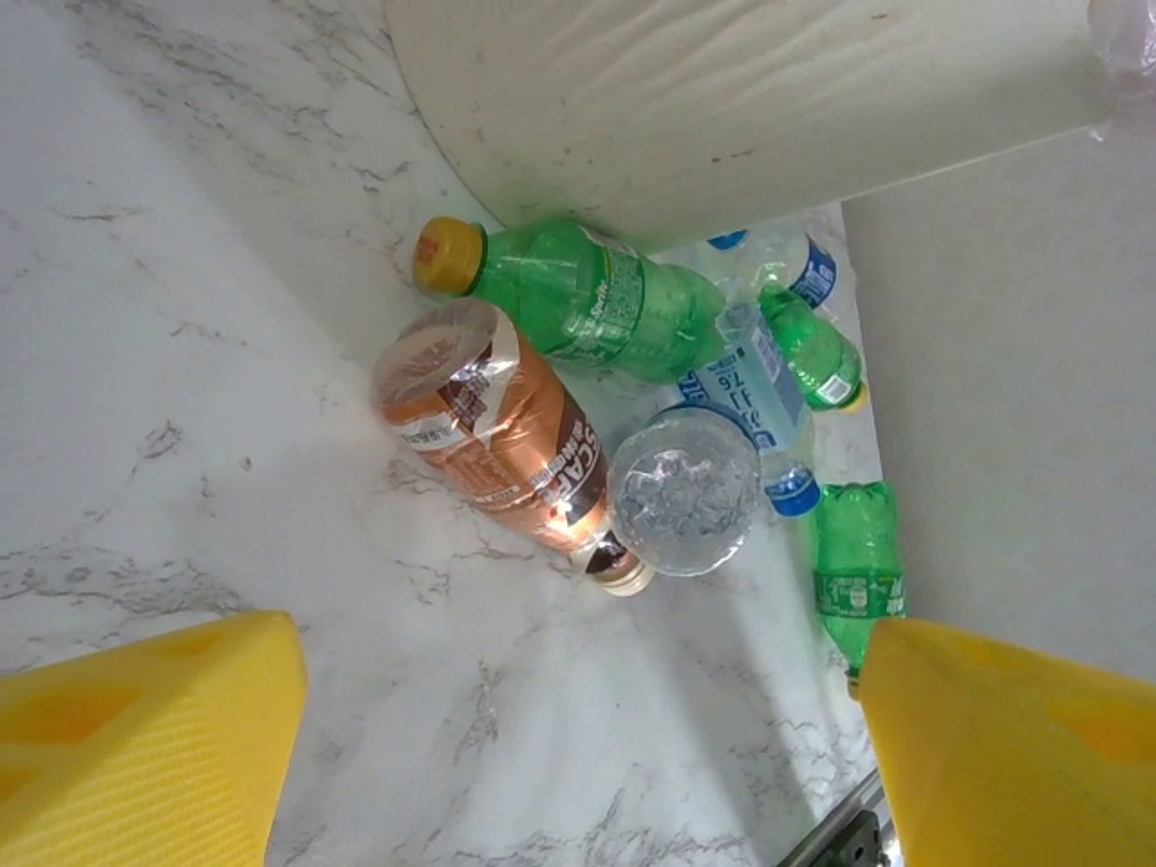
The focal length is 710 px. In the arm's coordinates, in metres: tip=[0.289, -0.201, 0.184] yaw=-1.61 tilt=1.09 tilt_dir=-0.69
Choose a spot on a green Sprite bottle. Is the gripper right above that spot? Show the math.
Green Sprite bottle: at (591, 302)
Going straight down, the gripper lands at: (140, 628)
Gap right in the image ~ 0.136 m
Gap up in the image ~ 0.136 m
Image right, in the arm's axes = (cos(yaw), sin(yaw)) = (cos(-1.61), sin(-1.61)) = (-0.039, -0.999)
Image up, in the arm's axes = (-sin(yaw), cos(yaw)) = (0.999, -0.039)
Move = gap right * image right + gap up * image up = 0.136 * (-0.039, -0.999) + 0.136 * (0.999, -0.039) = (0.131, -0.141) m
Target = tip + move = (0.289, -0.201) + (0.131, -0.141) = (0.420, -0.342) m
Length of the move = sqrt(0.131**2 + (-0.141)**2) = 0.192 m
Lined up (within 0.02 m)? 0.192 >= 0.02, so no
